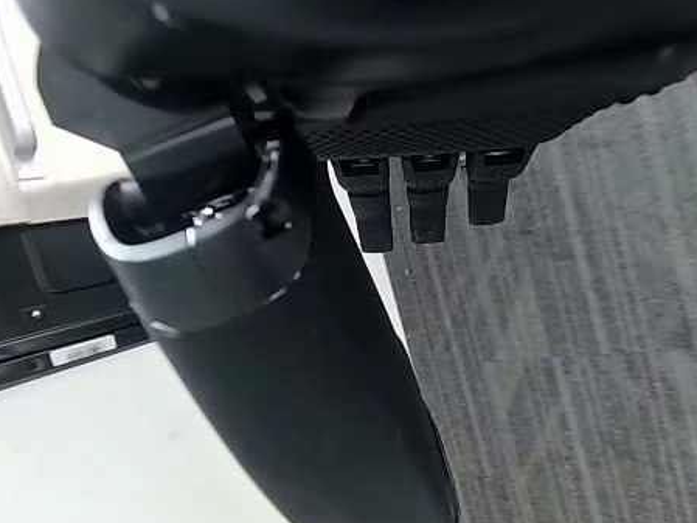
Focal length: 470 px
Input: What's the z-distance of the point at [336, 121] from the camera?
A. 0.8 centimeters
B. 6.9 centimeters
C. 1.7 centimeters
D. 3.4 centimeters
Output: B
Input: Relative to the camera, is the point at [350, 384] farther off than the point at [553, 263]?
A. No
B. Yes
Output: A
Input: quick check: the point at [649, 503] or the point at [97, 225] closer to cam?
A. the point at [649, 503]
B. the point at [97, 225]
Output: B
Input: I'd like the distance from the camera to the point at [416, 480].
A. 8.1 centimeters
B. 2.2 centimeters
C. 4.2 centimeters
D. 1.1 centimeters
Output: A
Input: Find the distance between the point at [312, 129] and the camera.
A. 3.6 centimeters
B. 14.3 centimeters
C. 7.2 centimeters
D. 1.8 centimeters
Output: C
Input: Not the pixel distance, the real one: how far is the point at [649, 503] from the point at [97, 225]?
A. 45.2 centimeters
B. 77.0 centimeters
C. 131.1 centimeters
Output: B
